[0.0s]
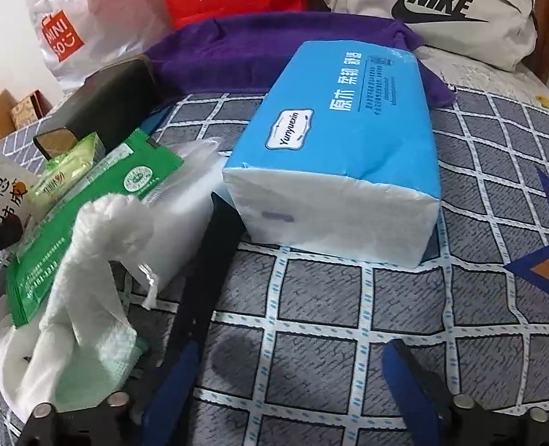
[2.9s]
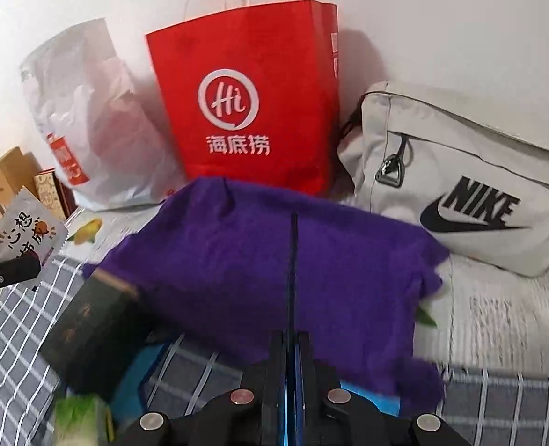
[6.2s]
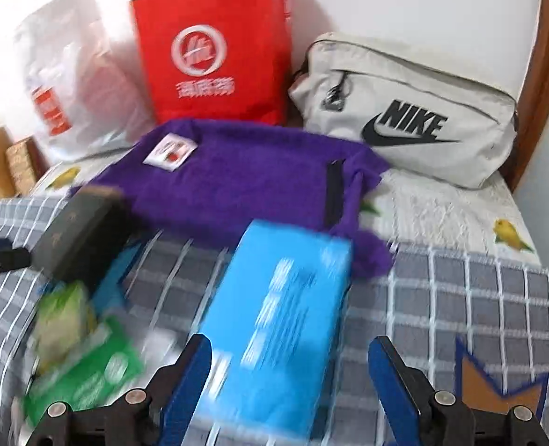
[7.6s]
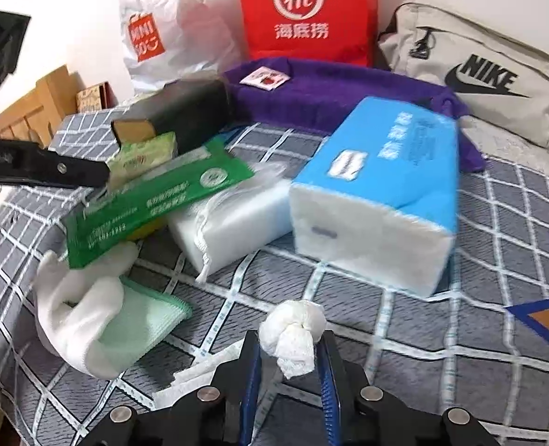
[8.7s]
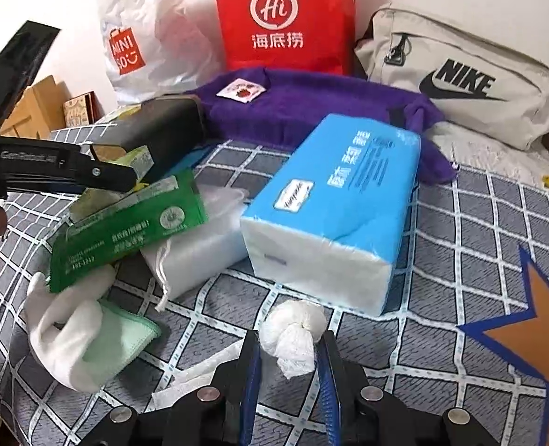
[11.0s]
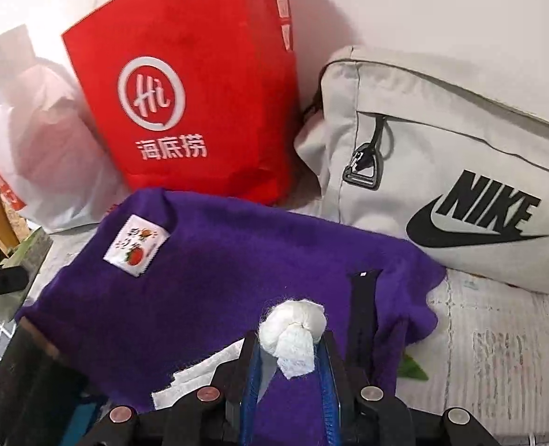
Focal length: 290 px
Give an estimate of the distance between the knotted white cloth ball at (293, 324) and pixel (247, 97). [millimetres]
202 mm
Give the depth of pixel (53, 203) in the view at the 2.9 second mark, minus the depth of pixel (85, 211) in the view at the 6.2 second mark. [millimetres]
461 mm
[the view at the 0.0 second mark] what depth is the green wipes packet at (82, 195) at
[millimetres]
135 mm
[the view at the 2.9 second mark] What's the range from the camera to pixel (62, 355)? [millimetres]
195 mm
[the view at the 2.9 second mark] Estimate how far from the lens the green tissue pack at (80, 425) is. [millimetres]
155 mm
